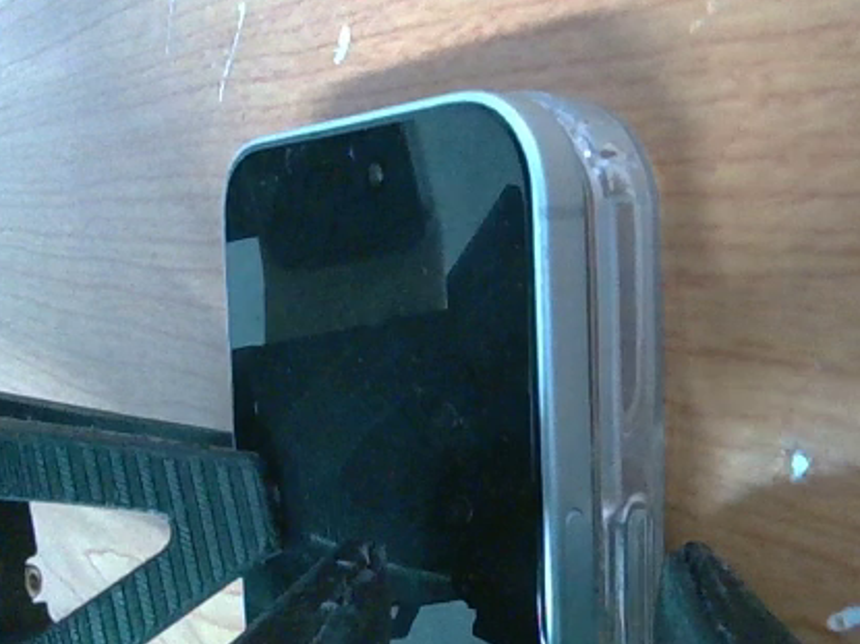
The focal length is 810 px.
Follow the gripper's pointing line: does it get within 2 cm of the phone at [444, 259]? No
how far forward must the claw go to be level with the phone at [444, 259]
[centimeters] 1.5
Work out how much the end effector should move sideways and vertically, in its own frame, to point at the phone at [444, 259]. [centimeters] 1.0 to the left; 3.4 up
